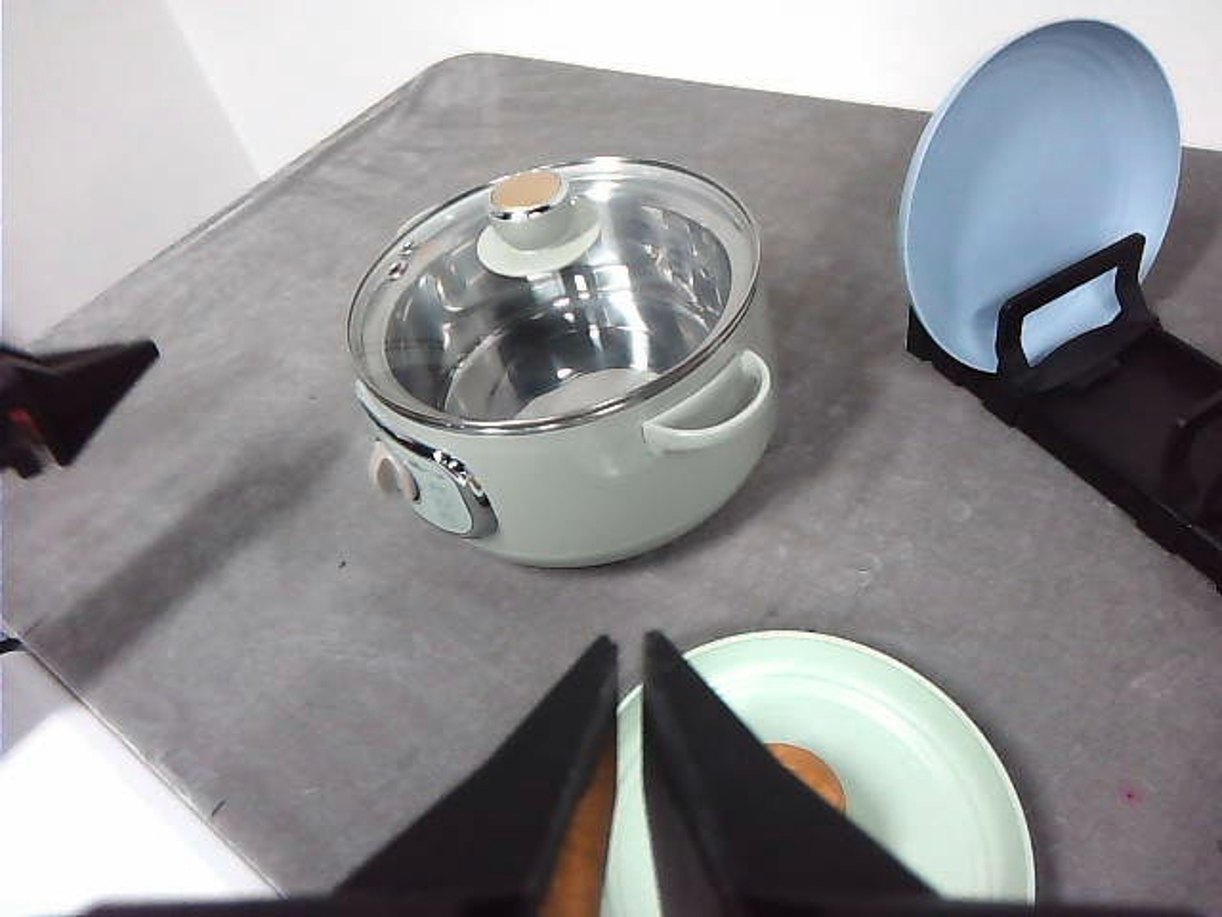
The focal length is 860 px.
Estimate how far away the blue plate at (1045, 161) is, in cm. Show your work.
Physical size ~ 19.1 cm
Edge pixels: (904, 269), (1172, 97)
Size in the image = sqrt((1172 - 904)**2 + (269 - 97)**2) = 318 px
Distance from the camera = focal length * physical size / size in the image = 860 * 19.1 / 318 = 51.7 cm
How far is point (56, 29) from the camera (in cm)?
124.8
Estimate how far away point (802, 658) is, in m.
0.437
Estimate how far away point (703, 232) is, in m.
0.525
